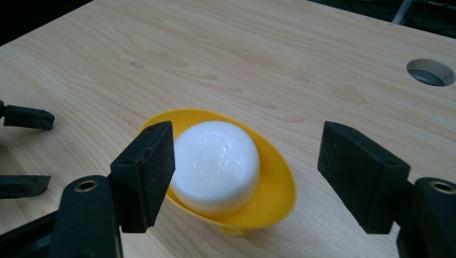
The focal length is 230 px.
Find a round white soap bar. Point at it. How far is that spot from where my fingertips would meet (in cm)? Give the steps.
Where the fingertips would meet: pixel (246, 142), depth ≈ 11.2 cm
Round white soap bar: pixel (214, 181), depth ≈ 14.7 cm
Ahead = object depth - fingertip depth = 14.7 - 11.2 = 3.5 cm
Right of the fingertips ≈ -1.7 cm
Down from the fingertips ≈ 2.6 cm
Total distance = √(ahead² + right² + down²) = √(3.5² + (-1.7)² + 2.6²) = 4.7 cm
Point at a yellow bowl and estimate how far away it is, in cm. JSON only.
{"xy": [270, 206], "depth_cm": 15.6}
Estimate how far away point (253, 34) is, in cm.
34.2
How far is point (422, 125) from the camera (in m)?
0.234
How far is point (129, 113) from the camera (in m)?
0.269
